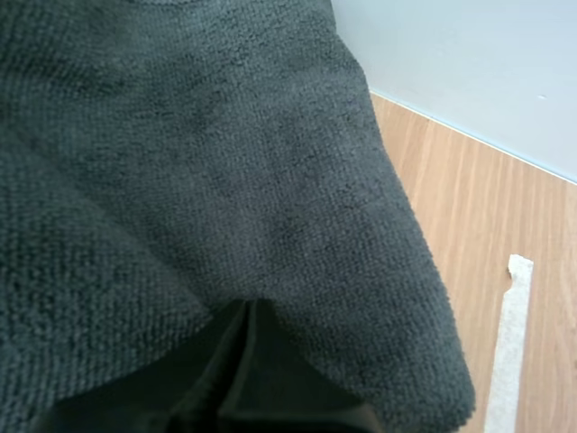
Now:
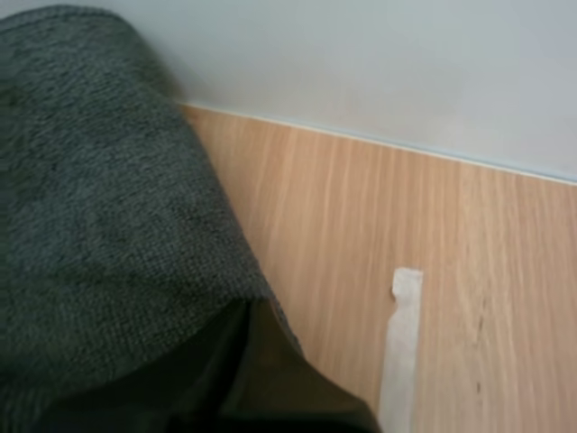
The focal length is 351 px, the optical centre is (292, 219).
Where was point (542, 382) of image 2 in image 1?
out of view
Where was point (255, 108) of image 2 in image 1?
[402, 97]
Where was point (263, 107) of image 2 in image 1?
[410, 98]
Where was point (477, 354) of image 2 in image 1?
[575, 338]
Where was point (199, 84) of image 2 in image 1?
[365, 65]
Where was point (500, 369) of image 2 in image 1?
out of view
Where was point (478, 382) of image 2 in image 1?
[576, 361]
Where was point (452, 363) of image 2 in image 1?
[554, 340]
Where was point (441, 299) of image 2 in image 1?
[547, 286]
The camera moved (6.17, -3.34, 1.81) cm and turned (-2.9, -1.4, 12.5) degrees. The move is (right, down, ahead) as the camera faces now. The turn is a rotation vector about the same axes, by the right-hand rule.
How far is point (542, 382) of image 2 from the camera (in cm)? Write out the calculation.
Same point in image 1: out of view, so can't triangulate
Depth by eye ≈ 12.2 cm
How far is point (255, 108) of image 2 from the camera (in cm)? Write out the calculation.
Same point in image 1: (402, 97)
Lens distortion: small
Corrected for the turn = (402, 97) rotated by (2.9, 1.4, -12.5) degrees = (382, 53)
Shift in x = 382 - 255 = 127 px
Pixels from centre = 382 - 292 = 90 px
Depth = (focal length × move right - pixels from centre × move ahead) / shift = (351 × 6.17 - 90 × 1.81) / 127 = (2165.67 - 162.9) / 127 = 2002.77 / 127 = 15.8 cm
